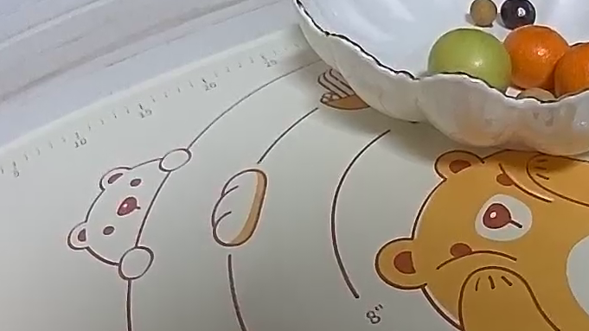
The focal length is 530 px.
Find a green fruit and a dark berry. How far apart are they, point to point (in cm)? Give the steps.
Green fruit: pixel (473, 52), depth ≈ 28.0 cm
Dark berry: pixel (516, 9), depth ≈ 38.1 cm
Gap across the image ≈ 8.8 cm
Depth gap = 38.1 − 28.0 = 10.1 cm
Distance = √(gap across the image² + depth gap²) = √(8.8² + 10.1²) = 13.4 cm
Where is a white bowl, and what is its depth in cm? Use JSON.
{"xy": [372, 13], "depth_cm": 38.3}
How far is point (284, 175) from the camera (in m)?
0.284
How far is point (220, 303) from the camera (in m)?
0.223
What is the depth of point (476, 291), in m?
0.224
